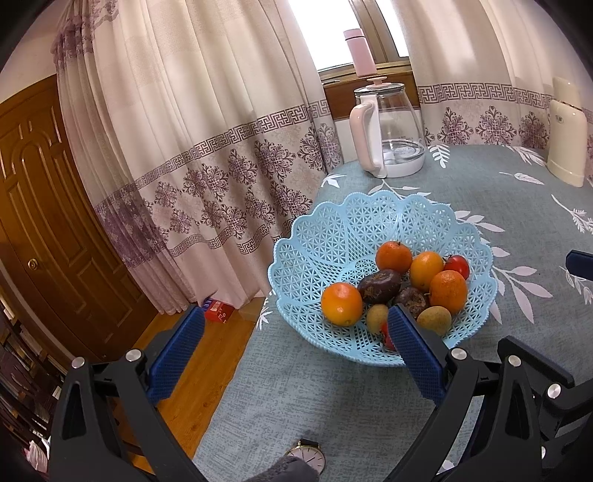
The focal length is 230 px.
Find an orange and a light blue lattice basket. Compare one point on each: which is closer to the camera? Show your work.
Orange: at (340, 298), depth ≈ 18.7 cm
Light blue lattice basket: at (332, 245), depth ≈ 27.1 cm
Compare the depths: 18.7 < 27.1
Closer to the camera: orange
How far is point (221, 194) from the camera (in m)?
0.75
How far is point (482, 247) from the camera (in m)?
0.17
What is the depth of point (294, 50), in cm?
48.0
